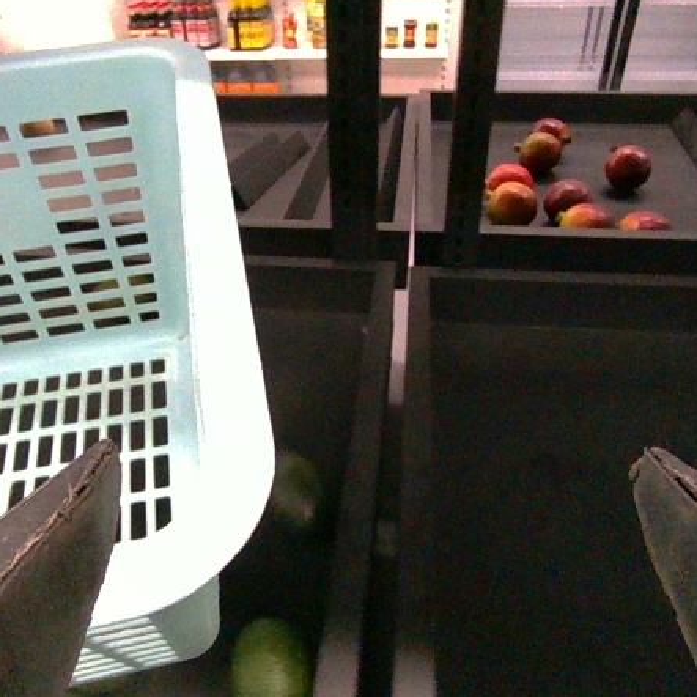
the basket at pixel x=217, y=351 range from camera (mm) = 185
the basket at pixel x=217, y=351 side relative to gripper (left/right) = left
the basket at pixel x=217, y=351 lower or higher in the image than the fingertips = higher
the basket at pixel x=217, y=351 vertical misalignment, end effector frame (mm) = 29 down
